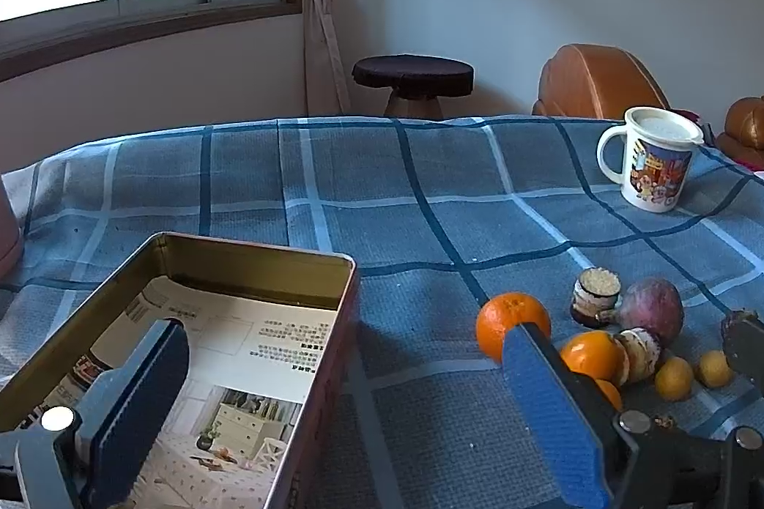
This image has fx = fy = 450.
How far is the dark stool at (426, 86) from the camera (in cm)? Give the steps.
Physical span ~ 58.3 cm
Edges: (356, 82), (472, 90)
Span in pixels = sqrt((472 - 356)**2 + (90 - 82)**2) = 116 px
Distance = focal length * physical span / span in pixels = 450 * 58.3 / 116 = 226.2 cm
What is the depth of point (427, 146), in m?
0.481
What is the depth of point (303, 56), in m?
2.502
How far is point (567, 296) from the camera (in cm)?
30.9
